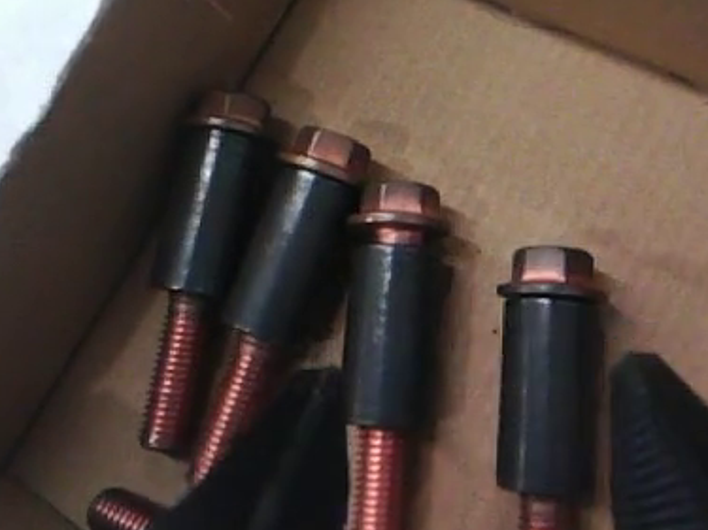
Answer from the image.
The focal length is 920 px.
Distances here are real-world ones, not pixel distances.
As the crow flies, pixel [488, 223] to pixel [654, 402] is 9.6 centimetres.
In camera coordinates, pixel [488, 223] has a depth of 19.6 centimetres.
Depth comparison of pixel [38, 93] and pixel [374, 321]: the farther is pixel [38, 93].
